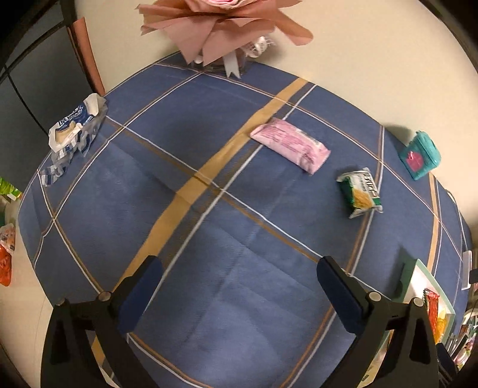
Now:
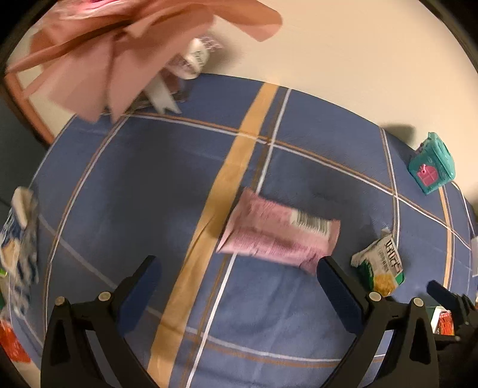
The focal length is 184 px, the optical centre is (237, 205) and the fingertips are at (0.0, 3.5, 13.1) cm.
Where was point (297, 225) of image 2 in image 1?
[300, 133]
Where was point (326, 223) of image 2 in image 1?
[319, 141]
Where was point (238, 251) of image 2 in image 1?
[263, 138]
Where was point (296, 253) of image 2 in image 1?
[297, 149]
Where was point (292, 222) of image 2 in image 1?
[297, 131]
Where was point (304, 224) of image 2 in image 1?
[304, 135]
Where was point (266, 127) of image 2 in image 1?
[293, 99]
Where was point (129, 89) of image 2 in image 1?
[217, 51]
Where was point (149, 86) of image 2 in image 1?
[227, 56]
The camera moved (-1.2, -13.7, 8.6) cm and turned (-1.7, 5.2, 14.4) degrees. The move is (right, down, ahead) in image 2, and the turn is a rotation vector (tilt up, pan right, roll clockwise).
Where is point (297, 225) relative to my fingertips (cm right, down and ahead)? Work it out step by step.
In image 1: (300, 133)
Lens distortion: too large to triangulate
Depth: about 14.4 cm
Right of the camera: about 4.9 cm
Down from the camera: about 1.6 cm
From the fingertips = (right, down, depth) - fingertips = (4.9, 1.6, 14.4) - (0.0, 3.5, 13.1) = (4.9, -1.9, 1.3) cm
Would closing now pinch that exact spot? no
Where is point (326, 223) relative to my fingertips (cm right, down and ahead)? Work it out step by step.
In image 1: (319, 141)
Lens distortion: too large to triangulate
Depth: about 15.1 cm
Right of the camera: about 7.9 cm
Down from the camera: about 1.7 cm
From the fingertips = (right, down, depth) - fingertips = (7.9, 1.7, 15.1) - (0.0, 3.5, 13.1) = (7.9, -1.8, 2.0) cm
Would closing now pinch that exact spot? no
